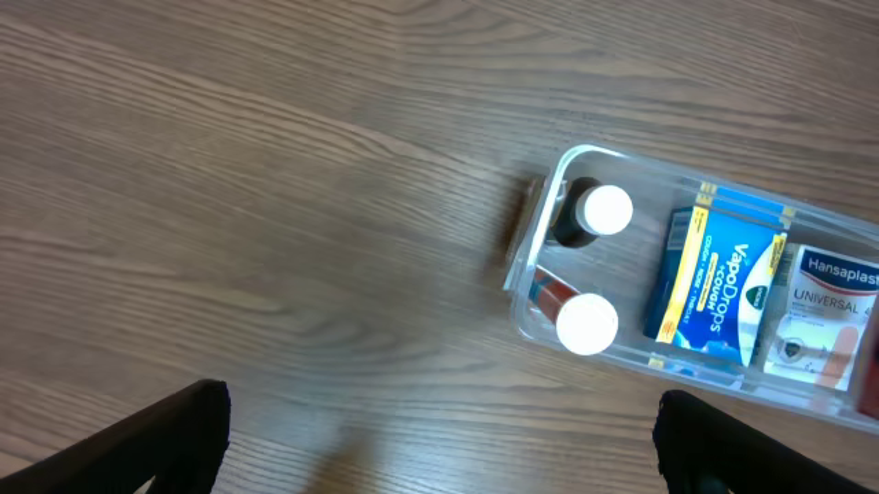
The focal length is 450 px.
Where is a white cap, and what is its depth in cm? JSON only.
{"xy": [587, 321], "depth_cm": 24.5}
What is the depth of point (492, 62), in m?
0.37
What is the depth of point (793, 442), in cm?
40.5
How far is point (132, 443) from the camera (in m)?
0.07
